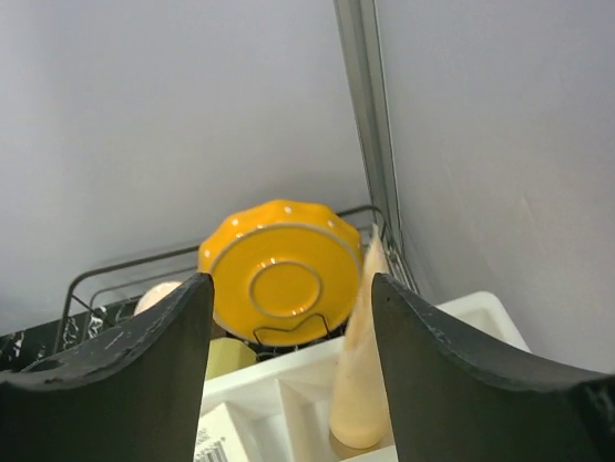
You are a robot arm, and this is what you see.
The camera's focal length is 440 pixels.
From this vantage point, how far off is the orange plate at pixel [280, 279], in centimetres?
46.5 centimetres.
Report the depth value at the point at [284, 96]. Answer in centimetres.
44.1 centimetres.
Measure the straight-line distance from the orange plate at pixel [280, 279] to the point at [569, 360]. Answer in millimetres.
Looks like 301 millimetres.
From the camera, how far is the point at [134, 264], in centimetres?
55.0 centimetres or so.
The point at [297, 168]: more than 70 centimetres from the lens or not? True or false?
false
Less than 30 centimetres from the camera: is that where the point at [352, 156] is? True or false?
false
